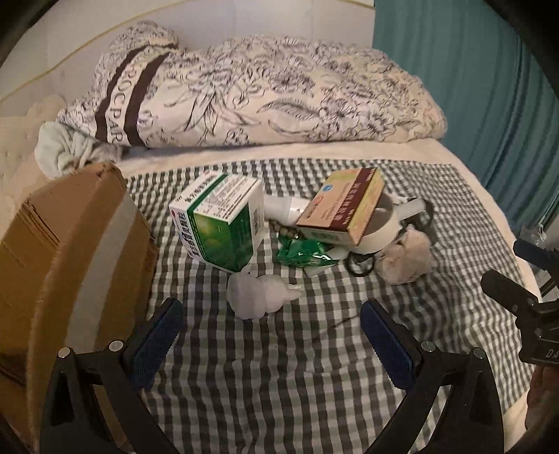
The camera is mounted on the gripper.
The spot at pixel x=149, y=151 appears at a camera distance of 48.7 centimetres.
Checking the beige cloth wad at pixel x=406, y=258 against the spot at pixel x=348, y=130, the farther from the camera turns out to be the spot at pixel x=348, y=130.
The z-distance from the camera to the green packet at pixel x=303, y=253 is 23.6 centimetres.
Of the checked cloth at pixel x=280, y=366 and the floral quilt at pixel x=280, y=94, the camera is closer to the checked cloth.
The camera is separated from the white figurine at pixel x=259, y=293 by 20.4 centimetres.
